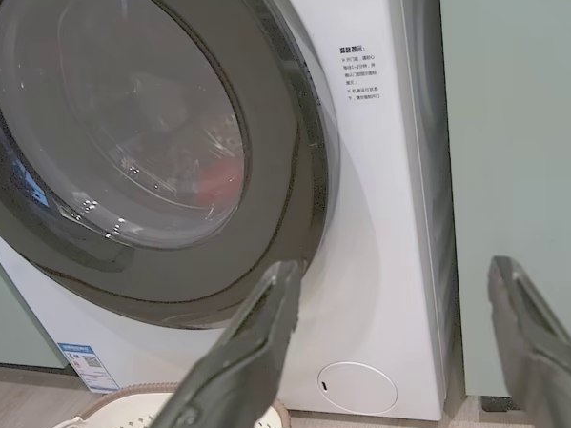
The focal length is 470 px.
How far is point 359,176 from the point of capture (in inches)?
17.85

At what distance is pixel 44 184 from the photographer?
62.5cm

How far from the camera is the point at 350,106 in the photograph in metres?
0.417

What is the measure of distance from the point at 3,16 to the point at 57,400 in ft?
2.281

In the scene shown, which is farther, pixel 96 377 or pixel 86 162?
pixel 96 377

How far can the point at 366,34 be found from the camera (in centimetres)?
37.9

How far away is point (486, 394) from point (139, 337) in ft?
1.608

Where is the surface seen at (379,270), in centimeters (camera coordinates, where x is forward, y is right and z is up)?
(50.9, 10.4, -6.4)

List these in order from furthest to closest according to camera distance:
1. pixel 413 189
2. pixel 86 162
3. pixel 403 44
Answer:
pixel 86 162 > pixel 413 189 > pixel 403 44

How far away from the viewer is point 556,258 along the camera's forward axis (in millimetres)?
432

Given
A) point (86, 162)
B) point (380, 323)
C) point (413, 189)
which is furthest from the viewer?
point (86, 162)

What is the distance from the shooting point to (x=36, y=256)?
649 mm

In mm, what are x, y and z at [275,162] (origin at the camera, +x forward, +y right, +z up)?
(458, -8, 48)

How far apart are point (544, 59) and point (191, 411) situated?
0.383 metres

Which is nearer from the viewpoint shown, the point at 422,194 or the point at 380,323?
the point at 422,194

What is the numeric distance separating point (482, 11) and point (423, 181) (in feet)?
0.553

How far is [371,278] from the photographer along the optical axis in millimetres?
519

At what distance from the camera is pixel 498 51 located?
1.157 feet

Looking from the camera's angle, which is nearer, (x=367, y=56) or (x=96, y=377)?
(x=367, y=56)

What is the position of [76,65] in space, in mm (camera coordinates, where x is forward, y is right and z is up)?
(536, -216, 157)

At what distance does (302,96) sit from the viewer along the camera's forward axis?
40.9 cm

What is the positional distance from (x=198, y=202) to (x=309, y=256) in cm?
16.6

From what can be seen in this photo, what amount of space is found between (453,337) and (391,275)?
182 mm
